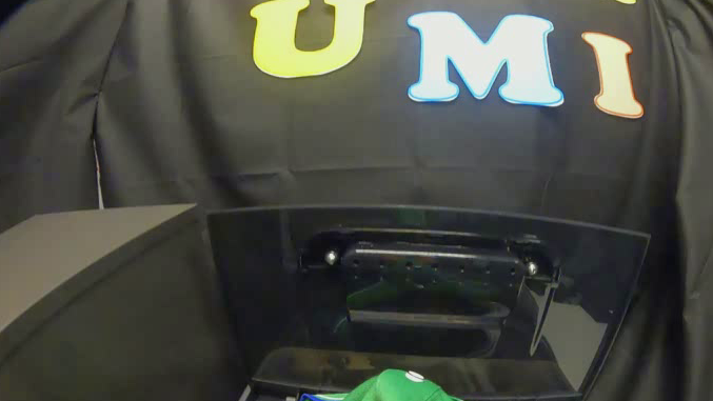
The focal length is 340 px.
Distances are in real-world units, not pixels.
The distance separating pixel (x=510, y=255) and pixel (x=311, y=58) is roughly 76.2 cm.
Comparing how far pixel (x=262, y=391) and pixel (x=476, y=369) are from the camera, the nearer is pixel (x=476, y=369).
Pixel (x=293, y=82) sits 80.1 cm from the camera.
